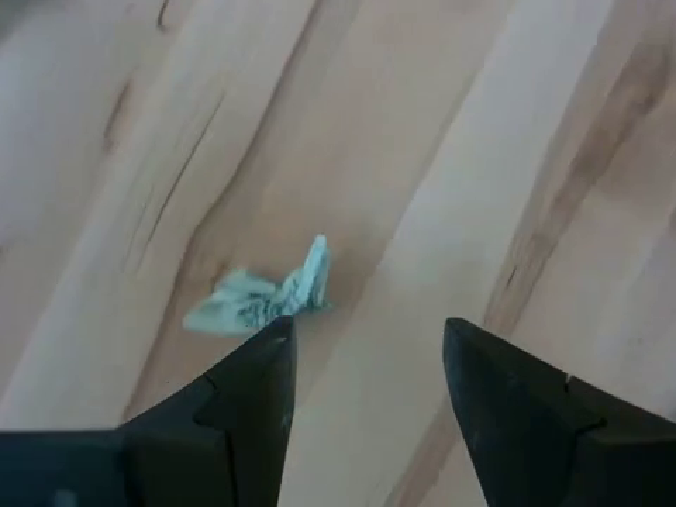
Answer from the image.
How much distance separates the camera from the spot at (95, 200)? Depth: 137 mm.
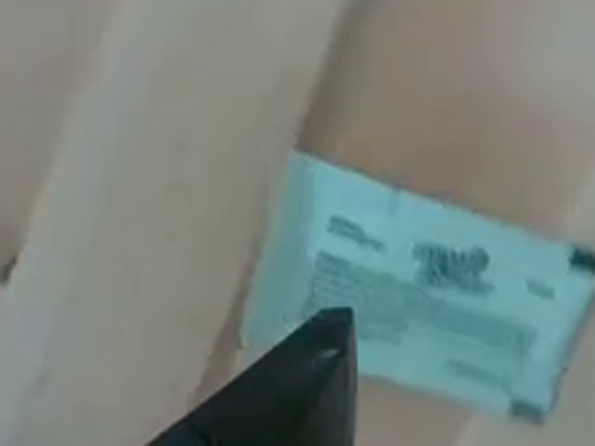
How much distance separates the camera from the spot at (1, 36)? Depth: 154 mm.
